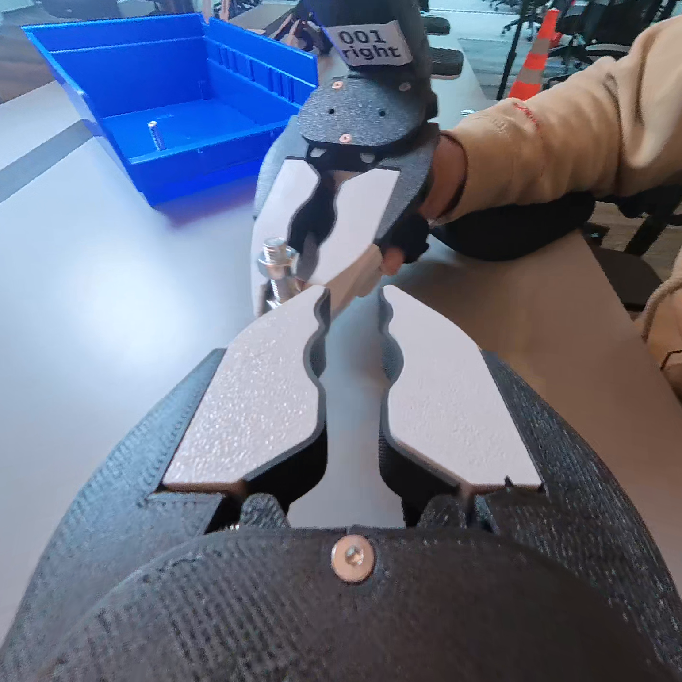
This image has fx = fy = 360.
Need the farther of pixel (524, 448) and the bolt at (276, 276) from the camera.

The bolt at (276, 276) sits farther back.

